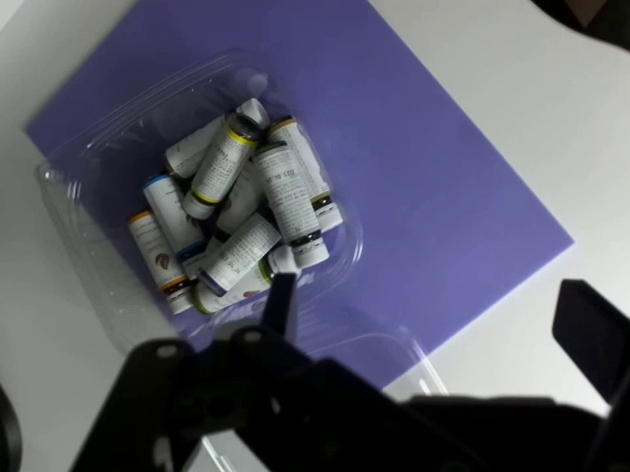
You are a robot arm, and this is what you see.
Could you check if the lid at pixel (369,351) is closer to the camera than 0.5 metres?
Yes.

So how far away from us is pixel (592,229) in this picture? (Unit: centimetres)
Roughly 28.8 centimetres.

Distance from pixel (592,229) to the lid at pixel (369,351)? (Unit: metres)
Roughly 0.164 metres.

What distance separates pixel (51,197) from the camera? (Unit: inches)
Roughly 15.7 inches.

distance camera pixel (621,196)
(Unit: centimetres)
Roughly 28.2 centimetres.

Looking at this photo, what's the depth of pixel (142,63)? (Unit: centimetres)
Roughly 36.3 centimetres.

